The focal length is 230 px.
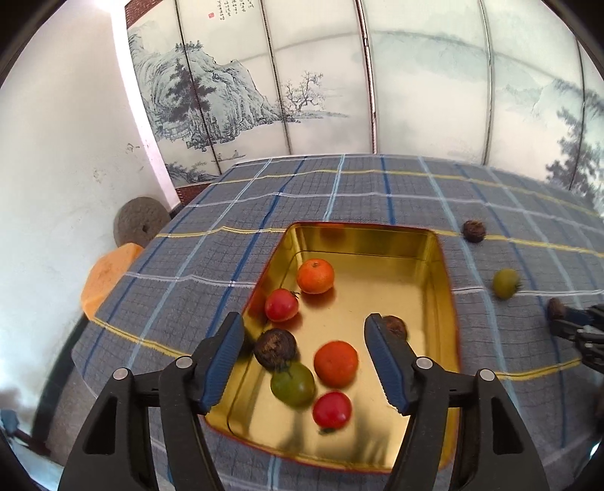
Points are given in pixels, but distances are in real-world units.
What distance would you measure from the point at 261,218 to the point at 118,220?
1355 mm

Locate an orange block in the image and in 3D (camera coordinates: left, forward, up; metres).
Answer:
[105, 278], at (0.716, 0.612, -0.084)

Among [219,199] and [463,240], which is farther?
[219,199]

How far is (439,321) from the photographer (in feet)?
0.614

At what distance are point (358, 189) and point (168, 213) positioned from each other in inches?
62.43

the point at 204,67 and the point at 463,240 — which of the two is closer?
the point at 463,240

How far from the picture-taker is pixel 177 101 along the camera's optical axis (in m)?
1.029

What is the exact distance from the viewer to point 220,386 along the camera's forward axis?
0.243ft

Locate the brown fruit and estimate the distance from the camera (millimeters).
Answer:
(474,230), 266 millimeters

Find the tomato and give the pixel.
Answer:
[505,284]

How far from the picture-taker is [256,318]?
0.695 ft

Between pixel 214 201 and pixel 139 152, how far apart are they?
1.401 meters

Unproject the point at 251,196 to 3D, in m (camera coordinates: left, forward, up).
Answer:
(0.106, 0.461, 0.121)

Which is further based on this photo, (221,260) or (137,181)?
(137,181)

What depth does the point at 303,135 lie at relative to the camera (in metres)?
1.032

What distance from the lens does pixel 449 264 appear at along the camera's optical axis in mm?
254

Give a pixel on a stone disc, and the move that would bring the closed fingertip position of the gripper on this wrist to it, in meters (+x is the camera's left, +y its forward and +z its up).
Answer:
(137, 227), offset (1.115, 1.142, 0.225)

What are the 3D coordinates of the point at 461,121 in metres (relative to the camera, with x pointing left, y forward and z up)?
(-0.619, 0.634, 0.526)

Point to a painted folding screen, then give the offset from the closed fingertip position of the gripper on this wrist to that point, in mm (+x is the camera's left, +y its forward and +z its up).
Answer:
[340, 76], offset (-150, 585, 750)

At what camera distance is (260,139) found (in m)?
1.147

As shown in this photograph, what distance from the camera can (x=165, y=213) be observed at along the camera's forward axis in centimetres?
146.9

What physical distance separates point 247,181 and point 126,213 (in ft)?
4.014
